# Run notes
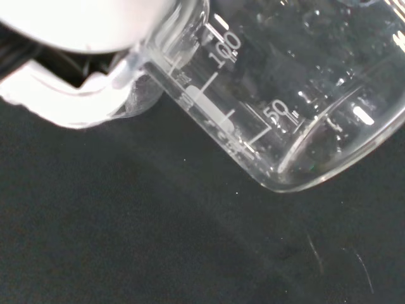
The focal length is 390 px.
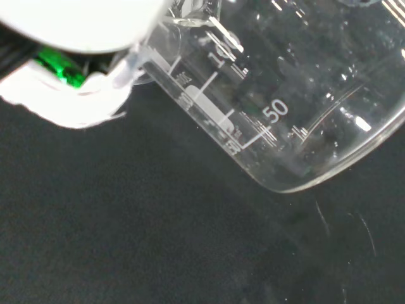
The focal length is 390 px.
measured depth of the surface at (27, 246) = 9 in
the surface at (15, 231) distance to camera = 9 in
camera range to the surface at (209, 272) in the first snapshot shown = 10 in
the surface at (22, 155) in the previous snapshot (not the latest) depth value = 9 in
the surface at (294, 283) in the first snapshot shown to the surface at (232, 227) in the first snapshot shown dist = 2 in
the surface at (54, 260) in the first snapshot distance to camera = 9 in
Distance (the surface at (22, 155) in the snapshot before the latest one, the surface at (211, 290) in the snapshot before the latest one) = 6 in
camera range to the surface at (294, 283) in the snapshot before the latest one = 10 in
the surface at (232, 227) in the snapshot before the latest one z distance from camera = 10 in
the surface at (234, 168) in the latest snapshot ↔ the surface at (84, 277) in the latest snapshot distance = 5 in
